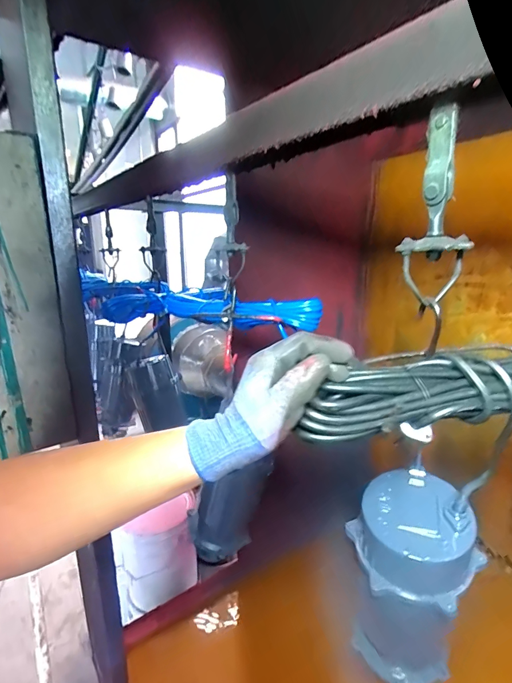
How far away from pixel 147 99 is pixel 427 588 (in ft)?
3.876

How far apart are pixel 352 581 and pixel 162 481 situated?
1.043 metres

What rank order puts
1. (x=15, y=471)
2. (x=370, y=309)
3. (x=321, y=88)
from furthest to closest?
1. (x=370, y=309)
2. (x=321, y=88)
3. (x=15, y=471)

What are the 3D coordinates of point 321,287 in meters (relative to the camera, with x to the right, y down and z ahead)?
(0.251, -0.207, 1.448)

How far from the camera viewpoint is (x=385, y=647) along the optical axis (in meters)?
0.590

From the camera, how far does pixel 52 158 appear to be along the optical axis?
0.611 m

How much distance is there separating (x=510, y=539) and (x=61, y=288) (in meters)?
1.469

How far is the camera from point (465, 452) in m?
1.212

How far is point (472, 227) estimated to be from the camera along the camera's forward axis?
1.072m

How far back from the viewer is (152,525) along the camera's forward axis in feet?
4.247

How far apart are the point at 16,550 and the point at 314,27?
1.199 meters

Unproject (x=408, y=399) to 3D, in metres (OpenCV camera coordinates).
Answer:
(0.144, 0.054, 0.357)

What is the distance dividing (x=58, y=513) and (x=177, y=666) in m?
1.066

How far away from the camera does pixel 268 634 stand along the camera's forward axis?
1.107 metres

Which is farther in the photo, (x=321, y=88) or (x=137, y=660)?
(x=137, y=660)

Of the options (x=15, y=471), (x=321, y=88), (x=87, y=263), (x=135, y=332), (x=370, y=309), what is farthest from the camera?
(x=135, y=332)

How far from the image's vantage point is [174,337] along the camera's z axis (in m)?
2.900

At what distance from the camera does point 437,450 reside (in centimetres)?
124.6

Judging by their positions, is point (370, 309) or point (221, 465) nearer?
point (221, 465)

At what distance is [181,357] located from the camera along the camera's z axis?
9.113ft

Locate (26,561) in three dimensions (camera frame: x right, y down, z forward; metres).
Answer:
(-0.200, 0.191, 0.329)

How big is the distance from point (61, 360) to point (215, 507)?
1.415 feet

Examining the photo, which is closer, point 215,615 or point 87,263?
point 215,615
